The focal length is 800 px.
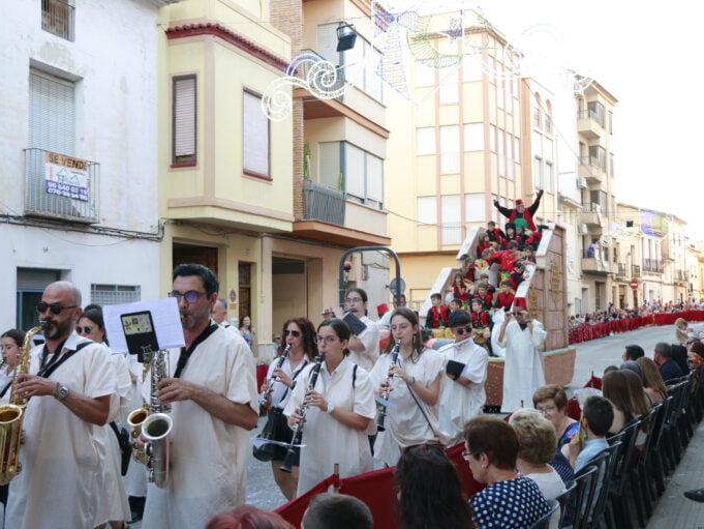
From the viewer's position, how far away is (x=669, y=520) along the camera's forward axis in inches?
298

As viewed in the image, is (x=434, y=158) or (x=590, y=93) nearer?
(x=434, y=158)

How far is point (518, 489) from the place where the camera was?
12.8 feet

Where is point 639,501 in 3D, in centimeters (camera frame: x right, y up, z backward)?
(263, -217, -736)

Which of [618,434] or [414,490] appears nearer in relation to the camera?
[414,490]

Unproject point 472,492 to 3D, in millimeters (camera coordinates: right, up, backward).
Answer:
(895, -1684, -5929)

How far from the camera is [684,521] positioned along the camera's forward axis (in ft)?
24.7

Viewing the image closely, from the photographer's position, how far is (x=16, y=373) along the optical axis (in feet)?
14.4

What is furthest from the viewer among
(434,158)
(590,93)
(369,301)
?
(590,93)

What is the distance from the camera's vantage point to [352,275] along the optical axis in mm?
26300

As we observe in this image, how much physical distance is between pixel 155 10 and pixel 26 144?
5.07 meters

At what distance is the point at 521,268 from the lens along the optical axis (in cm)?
1742

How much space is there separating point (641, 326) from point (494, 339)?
3971 cm

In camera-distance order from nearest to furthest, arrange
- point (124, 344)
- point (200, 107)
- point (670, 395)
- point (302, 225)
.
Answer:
point (124, 344) < point (670, 395) < point (200, 107) < point (302, 225)

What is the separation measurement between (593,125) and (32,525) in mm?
56933

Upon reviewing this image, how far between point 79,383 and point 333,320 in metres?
2.03

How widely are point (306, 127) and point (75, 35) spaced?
31.9 feet

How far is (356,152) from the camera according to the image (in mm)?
25146

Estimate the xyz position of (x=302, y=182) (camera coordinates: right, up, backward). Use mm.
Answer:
(-1387, 2281, -22293)

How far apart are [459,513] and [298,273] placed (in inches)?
862

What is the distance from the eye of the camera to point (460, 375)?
24.2 ft

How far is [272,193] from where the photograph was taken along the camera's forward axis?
2039cm

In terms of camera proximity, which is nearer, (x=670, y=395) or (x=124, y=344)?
(x=124, y=344)
